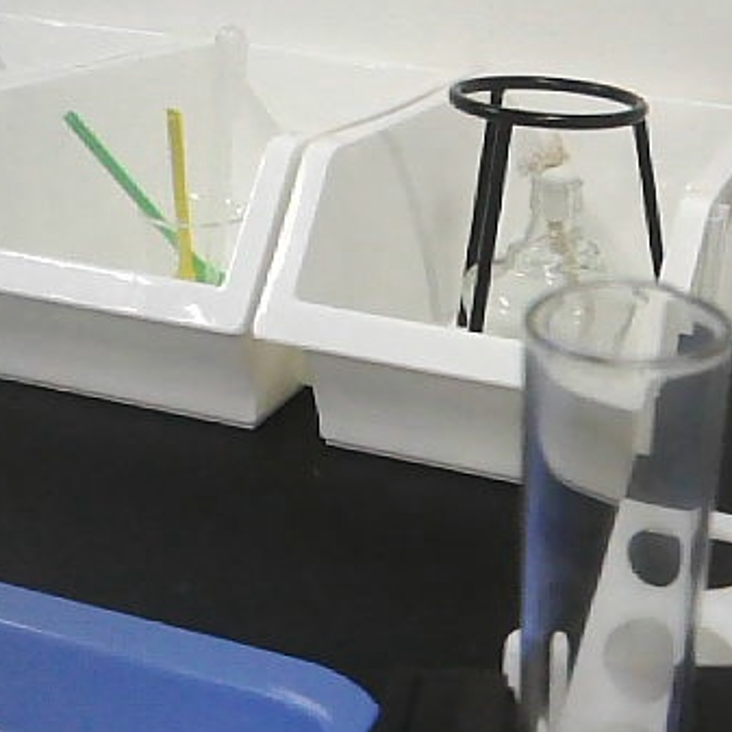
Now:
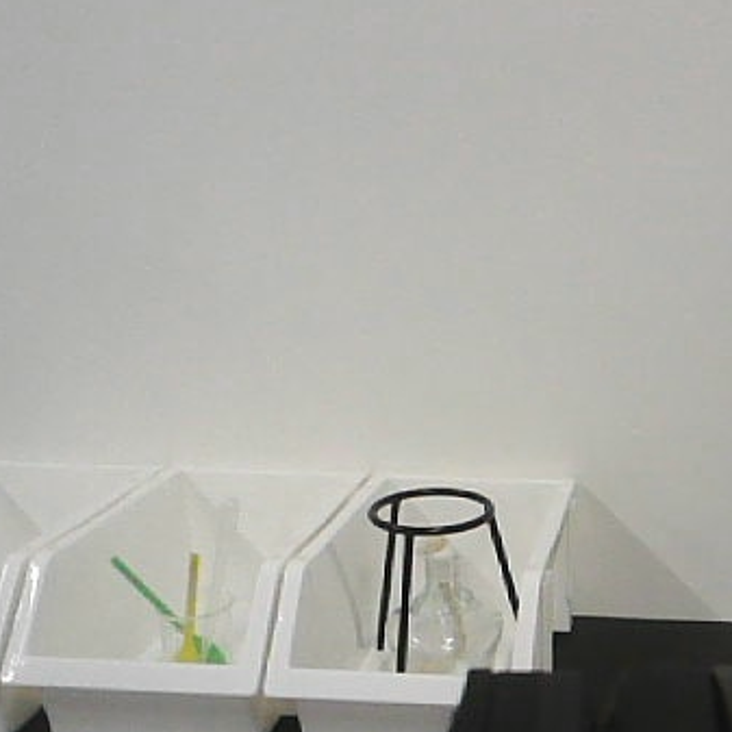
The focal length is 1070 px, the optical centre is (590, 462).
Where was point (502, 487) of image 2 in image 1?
[664, 107]
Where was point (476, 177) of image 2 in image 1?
out of view
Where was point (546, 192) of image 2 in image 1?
out of view
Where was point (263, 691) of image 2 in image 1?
[252, 329]
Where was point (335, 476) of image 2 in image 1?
[426, 71]
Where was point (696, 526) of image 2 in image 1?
out of view
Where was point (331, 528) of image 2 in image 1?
[396, 116]
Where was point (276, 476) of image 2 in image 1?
[345, 63]
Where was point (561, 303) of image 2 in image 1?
out of view
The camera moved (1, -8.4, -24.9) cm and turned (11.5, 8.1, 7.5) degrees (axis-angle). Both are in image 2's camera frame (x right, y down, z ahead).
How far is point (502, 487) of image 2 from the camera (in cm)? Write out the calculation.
In image 1: (664, 107)
Lens distortion: small
With the camera's turn undone = (664, 107) rotated by (-11.5, -8.1, -7.5) degrees = (481, 336)
Parallax in y = 336 − 487 = -151 px
Pixels from centre = 336 − 462 = -126 px
Depth = (focal length × move down − pixels from centre × move ahead) / parallax = (1070 × (-8.4) − (-126) × (-24.9)) / (-151) = (-8988 − 3137.4) / (-151) = -12125.4 / (-151) = 80.3 cm
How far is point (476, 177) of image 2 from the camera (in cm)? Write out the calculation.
In image 1: out of view, so can't triangulate
Estimated depth ≈ 75.0 cm
